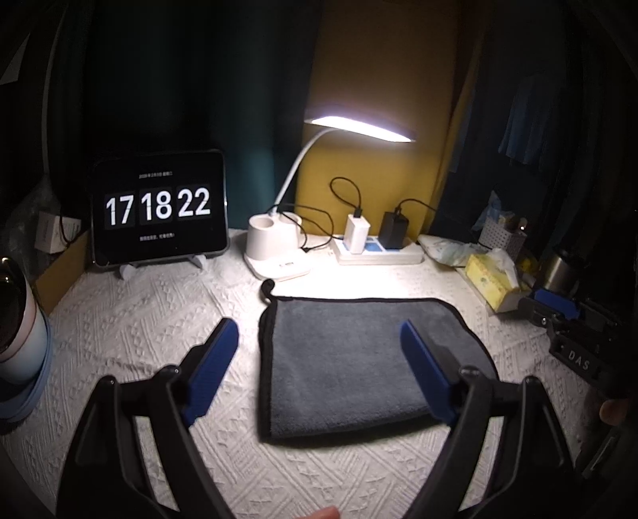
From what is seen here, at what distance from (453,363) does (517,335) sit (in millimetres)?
422

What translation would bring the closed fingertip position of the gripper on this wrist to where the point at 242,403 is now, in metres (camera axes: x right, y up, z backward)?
(-0.075, -0.111, -0.075)

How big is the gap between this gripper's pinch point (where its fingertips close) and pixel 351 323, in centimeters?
19.9

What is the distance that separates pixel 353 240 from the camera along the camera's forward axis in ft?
1.417

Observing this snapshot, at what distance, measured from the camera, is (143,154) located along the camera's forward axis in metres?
0.321

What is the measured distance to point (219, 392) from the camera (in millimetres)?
209

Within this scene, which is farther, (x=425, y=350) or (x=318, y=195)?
(x=318, y=195)

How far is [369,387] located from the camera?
0.755 ft

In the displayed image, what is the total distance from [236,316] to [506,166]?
85.37 inches

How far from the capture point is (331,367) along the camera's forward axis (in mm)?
253

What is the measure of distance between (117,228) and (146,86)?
257 millimetres

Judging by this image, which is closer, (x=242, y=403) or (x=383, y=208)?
(x=242, y=403)

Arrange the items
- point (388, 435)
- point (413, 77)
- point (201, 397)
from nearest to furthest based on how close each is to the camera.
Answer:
1. point (201, 397)
2. point (388, 435)
3. point (413, 77)

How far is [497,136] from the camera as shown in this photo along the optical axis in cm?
144.5

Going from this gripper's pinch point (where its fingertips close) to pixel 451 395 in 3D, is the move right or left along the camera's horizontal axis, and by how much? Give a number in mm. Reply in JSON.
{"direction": "right", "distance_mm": 45}

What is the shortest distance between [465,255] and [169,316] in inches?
21.40

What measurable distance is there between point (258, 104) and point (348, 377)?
42.8 cm

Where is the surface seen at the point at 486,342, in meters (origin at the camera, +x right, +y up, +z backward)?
(0.277, -0.138, -0.314)

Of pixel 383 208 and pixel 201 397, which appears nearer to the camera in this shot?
pixel 201 397

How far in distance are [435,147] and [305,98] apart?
255 mm

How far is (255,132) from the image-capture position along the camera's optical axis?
0.379 meters

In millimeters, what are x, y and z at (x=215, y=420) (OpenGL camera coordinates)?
(-98, -156, -182)

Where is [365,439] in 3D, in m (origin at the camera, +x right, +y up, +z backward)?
(0.048, -0.179, -0.190)

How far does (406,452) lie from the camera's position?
0.579ft

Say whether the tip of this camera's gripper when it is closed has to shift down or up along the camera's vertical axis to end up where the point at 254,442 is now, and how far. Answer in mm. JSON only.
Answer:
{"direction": "down", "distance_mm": 135}

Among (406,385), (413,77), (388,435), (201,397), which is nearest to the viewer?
(201,397)

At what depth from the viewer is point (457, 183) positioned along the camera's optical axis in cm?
201.0
